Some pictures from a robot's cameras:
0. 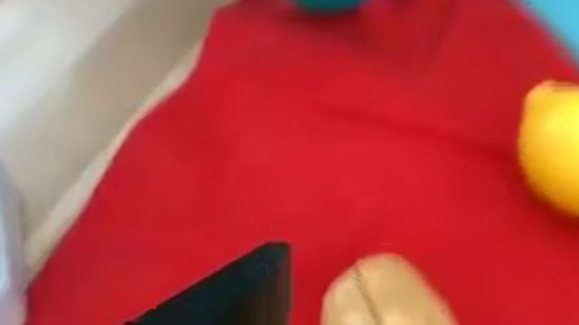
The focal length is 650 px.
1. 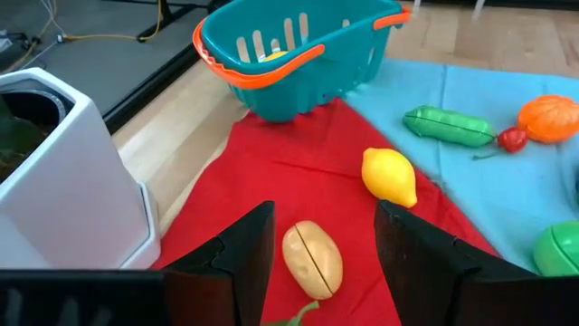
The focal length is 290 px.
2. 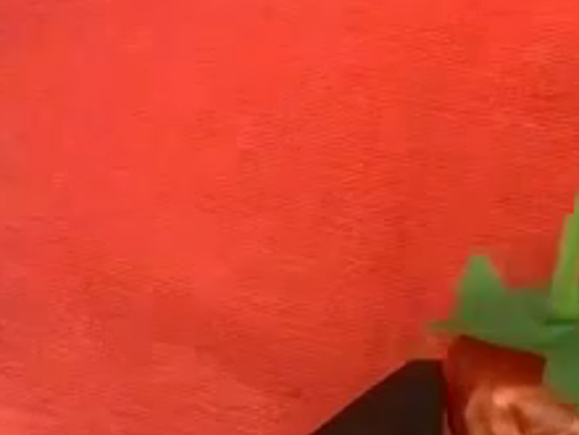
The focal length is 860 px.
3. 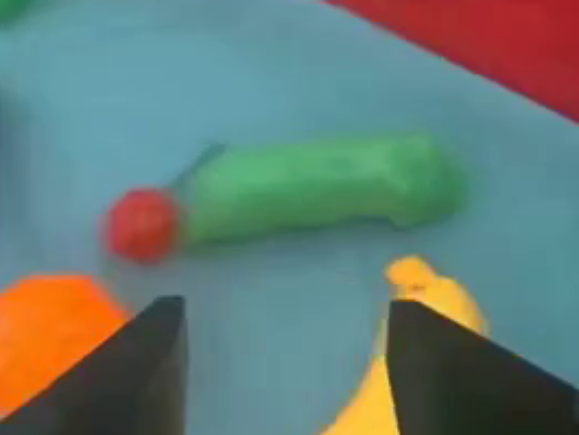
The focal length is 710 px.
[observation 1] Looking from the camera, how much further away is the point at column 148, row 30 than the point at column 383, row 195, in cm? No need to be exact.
About 229 centimeters
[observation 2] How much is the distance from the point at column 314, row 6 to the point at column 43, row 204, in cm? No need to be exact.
About 5 centimeters
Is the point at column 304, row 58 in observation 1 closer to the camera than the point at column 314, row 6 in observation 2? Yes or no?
No
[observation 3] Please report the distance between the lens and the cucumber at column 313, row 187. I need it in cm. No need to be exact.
About 22 centimeters
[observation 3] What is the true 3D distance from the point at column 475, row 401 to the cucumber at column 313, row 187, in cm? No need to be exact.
About 14 centimeters
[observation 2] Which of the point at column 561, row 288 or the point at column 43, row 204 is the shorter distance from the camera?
The point at column 561, row 288
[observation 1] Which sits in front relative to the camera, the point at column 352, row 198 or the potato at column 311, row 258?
The potato at column 311, row 258
